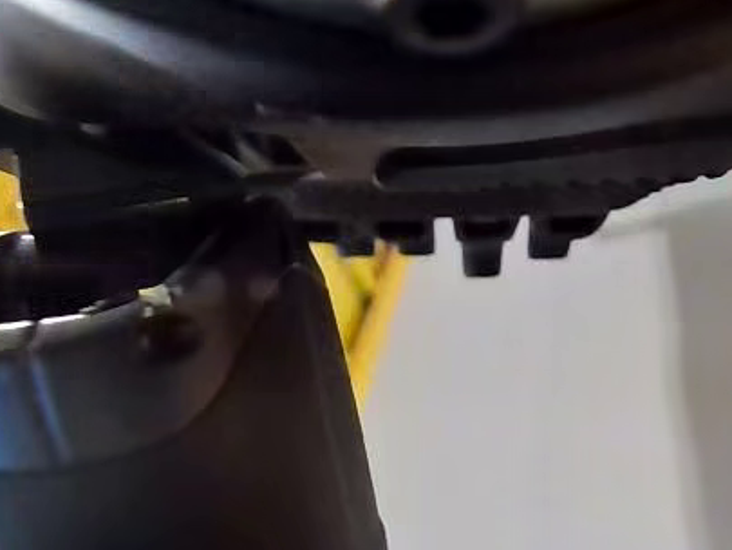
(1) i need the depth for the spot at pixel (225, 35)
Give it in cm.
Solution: 5.2 cm
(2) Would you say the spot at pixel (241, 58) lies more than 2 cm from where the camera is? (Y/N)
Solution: Y
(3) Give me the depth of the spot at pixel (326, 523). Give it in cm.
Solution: 7.0 cm
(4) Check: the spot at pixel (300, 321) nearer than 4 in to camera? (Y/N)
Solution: Y
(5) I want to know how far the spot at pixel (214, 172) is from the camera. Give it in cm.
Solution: 6.5 cm
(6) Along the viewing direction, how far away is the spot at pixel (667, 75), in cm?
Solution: 5.3 cm
